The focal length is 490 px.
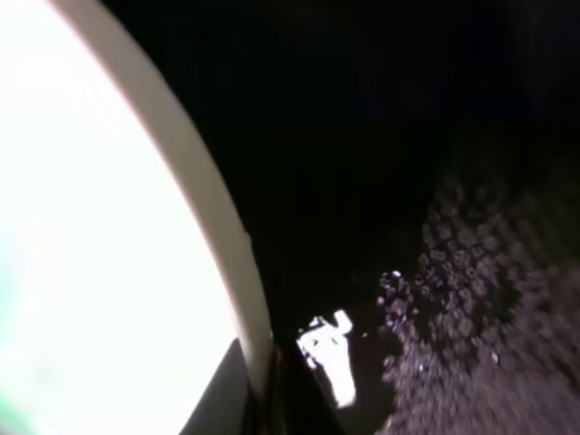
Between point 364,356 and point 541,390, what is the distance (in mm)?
50

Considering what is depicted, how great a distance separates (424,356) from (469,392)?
0.054 ft

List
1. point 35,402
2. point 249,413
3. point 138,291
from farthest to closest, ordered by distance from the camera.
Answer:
point 35,402, point 138,291, point 249,413

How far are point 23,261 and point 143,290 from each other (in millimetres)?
36

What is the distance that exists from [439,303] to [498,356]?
0.022m

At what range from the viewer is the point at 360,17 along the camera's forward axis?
0.426 ft

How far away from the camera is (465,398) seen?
6.00 inches

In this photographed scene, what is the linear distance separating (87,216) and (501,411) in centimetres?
12.9

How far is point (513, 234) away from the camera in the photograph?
0.134 m

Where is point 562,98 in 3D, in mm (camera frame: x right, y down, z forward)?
(65, -29, 120)

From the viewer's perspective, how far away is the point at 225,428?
0.064 m

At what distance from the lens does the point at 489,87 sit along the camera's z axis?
125mm

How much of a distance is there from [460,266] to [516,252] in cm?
1.5

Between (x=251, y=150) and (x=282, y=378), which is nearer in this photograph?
(x=282, y=378)

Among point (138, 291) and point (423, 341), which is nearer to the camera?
point (138, 291)

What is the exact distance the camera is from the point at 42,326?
4.99 inches

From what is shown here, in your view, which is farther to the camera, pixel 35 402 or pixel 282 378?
pixel 35 402

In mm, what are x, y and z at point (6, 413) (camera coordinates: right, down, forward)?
(-93, 64, 154)

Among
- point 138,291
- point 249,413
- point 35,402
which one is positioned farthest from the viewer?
point 35,402

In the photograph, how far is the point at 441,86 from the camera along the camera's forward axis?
0.128 meters

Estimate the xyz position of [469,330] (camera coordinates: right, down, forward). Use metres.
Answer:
(0.052, 0.033, 0.146)

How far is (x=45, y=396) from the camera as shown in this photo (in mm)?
147

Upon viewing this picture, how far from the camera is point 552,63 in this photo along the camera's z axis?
11.9 centimetres
